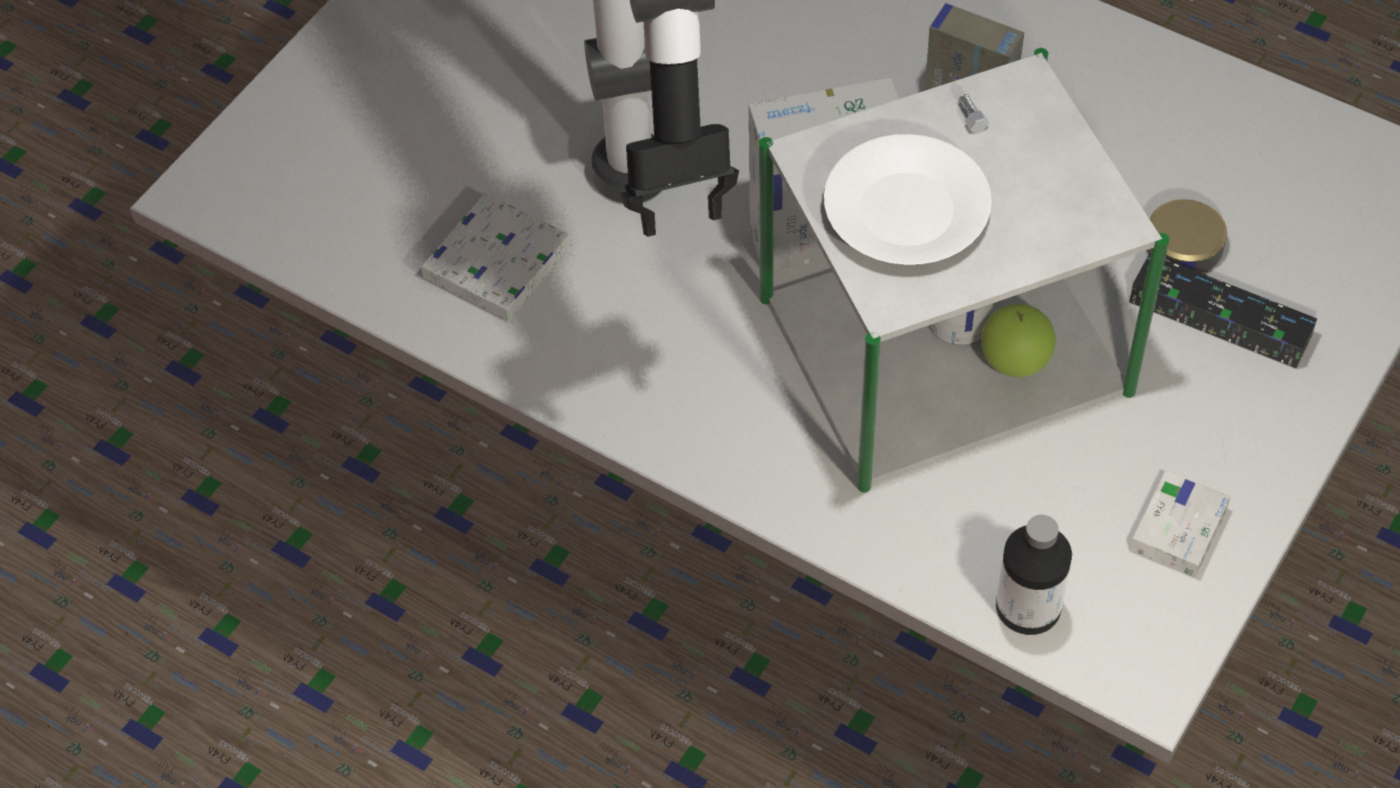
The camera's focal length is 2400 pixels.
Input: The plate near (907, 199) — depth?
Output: Depth: 2.33 meters.
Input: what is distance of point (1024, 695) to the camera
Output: About 3.10 meters.
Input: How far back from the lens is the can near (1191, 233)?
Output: It's roughly 2.59 meters from the lens.
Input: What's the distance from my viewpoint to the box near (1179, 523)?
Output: I'd say 2.39 meters.
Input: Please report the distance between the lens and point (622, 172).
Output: Depth: 2.66 meters.
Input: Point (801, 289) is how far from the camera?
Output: Depth: 2.59 meters.
